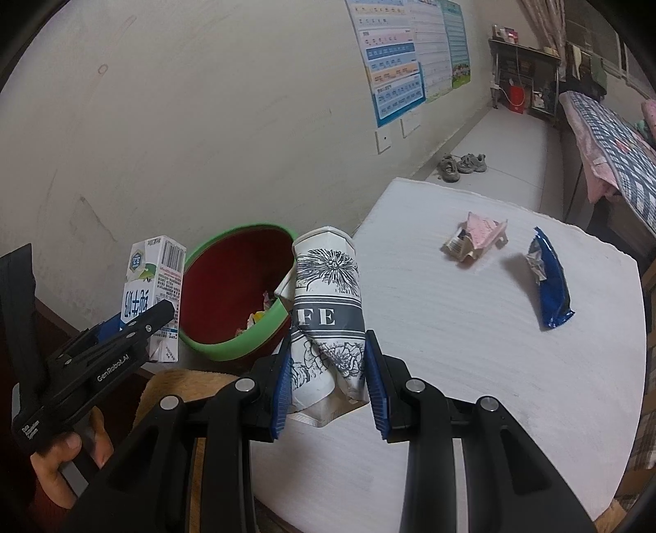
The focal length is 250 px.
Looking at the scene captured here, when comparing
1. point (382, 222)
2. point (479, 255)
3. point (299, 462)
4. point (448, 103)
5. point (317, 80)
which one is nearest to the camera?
point (299, 462)

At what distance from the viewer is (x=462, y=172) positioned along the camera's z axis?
1.089 m

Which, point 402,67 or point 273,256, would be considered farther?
point 402,67

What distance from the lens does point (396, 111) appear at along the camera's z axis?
2.486 ft

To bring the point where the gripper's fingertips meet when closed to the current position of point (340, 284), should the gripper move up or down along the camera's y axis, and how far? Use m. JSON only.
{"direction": "up", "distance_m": 0.033}

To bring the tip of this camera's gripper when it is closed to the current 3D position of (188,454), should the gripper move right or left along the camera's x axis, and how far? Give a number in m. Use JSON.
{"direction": "left", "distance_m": 0.043}

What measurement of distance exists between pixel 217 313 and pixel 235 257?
0.391ft

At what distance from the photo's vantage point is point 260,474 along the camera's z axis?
207 millimetres

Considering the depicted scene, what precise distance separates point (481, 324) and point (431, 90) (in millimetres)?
1124

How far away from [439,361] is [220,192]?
50.4cm

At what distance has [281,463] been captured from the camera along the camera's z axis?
212mm

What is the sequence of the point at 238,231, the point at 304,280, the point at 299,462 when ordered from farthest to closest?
the point at 238,231 > the point at 299,462 > the point at 304,280

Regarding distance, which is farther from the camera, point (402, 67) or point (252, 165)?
point (402, 67)

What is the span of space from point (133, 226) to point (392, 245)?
46.8 centimetres

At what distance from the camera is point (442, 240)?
1.086ft

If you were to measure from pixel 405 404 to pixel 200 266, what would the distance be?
17.44 inches

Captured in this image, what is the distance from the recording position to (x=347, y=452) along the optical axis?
0.208m

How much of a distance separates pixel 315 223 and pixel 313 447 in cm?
62.3

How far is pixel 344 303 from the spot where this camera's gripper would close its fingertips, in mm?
31

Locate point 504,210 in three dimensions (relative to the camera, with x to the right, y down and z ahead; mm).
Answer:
(285, -106, 326)

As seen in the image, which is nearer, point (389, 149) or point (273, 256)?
point (273, 256)

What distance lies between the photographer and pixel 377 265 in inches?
13.21

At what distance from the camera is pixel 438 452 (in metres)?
0.047

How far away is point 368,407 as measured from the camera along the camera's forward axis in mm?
232

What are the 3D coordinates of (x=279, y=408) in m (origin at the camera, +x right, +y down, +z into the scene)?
(-0.016, 0.043, 0.073)

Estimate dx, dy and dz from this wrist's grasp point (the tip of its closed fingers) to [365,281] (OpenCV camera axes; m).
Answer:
(0.046, -0.031, 0.196)

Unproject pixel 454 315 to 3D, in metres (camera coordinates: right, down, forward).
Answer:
(0.147, 0.045, 0.265)
